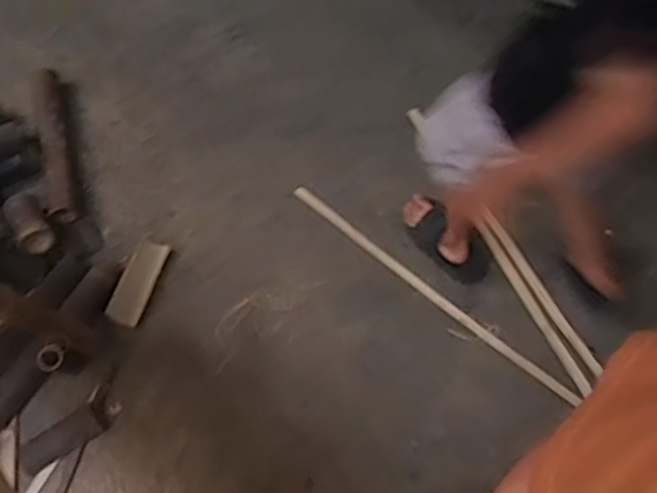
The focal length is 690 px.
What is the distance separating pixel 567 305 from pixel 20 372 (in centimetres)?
125.0

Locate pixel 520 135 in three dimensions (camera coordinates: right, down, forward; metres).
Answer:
(0.296, -0.171, 1.107)

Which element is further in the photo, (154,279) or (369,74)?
(369,74)

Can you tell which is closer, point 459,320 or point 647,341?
point 647,341

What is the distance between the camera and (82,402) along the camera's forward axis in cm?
149.9

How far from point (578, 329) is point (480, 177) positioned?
572mm

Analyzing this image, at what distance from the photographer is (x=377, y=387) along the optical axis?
155.1 centimetres

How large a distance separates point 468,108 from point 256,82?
2.845 feet

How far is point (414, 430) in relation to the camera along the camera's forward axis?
1503mm

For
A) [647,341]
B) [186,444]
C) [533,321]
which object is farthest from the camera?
[533,321]

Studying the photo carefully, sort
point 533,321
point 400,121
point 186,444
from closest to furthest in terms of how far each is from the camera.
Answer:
1. point 186,444
2. point 533,321
3. point 400,121

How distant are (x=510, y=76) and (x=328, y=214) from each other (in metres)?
0.695

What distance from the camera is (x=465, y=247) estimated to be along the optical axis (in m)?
1.592

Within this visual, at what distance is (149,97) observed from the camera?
1861mm

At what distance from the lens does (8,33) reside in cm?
186.9

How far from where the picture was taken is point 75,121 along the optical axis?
6.068 ft

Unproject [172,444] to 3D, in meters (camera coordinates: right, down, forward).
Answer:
(-0.342, 0.433, 1.455)

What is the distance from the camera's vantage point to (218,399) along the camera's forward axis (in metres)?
1.494

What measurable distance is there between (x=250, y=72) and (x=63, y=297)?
78.4 centimetres

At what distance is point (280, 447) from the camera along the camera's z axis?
58.02 inches

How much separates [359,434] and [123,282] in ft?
2.104

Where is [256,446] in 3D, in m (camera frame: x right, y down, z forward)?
(-0.158, 0.437, 1.465)
